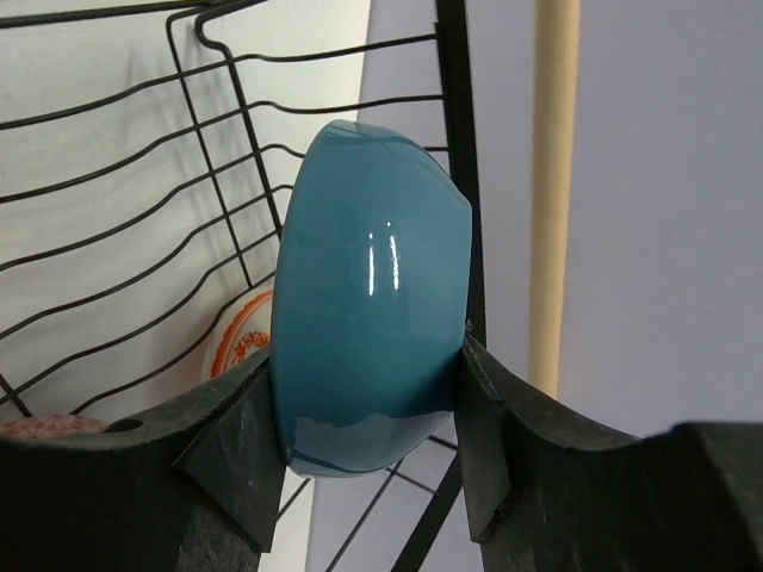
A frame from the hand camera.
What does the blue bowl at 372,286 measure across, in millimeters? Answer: Just about 48 millimeters.
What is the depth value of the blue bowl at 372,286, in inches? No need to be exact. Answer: Somewhere near 4 inches.
